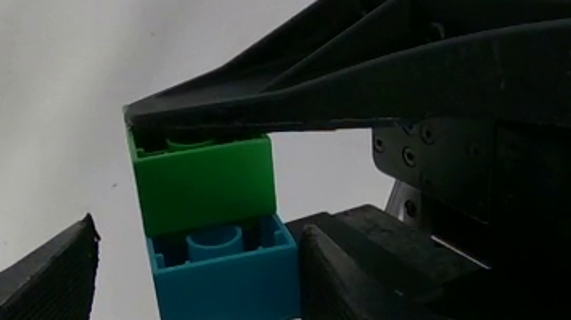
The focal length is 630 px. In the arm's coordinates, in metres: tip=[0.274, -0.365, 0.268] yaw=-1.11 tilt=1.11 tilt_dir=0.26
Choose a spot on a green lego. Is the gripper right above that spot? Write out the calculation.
Green lego: pixel (205, 185)
Spot straight below the gripper: (193, 236)
Offset right in the image ≈ 0.000 m
Offset up in the image ≈ 0.010 m
Image right, in the arm's axes = (cos(yaw), sin(yaw)) = (cos(-1.11), sin(-1.11)) = (0.445, -0.896)
Image up, in the arm's axes = (-sin(yaw), cos(yaw)) = (0.896, 0.445)
Move = offset right × image right + offset up × image up = 0.000 × (0.445, -0.896) + 0.010 × (0.896, 0.445) = (0.009, 0.004) m
Target = tip + move = (0.274, -0.365) + (0.009, 0.004) = (0.283, -0.361) m
Distance to move = √(0.009² + 0.004²) = 0.010 m
Lined up (within 0.02 m)? 0.010 < 0.02, so yes
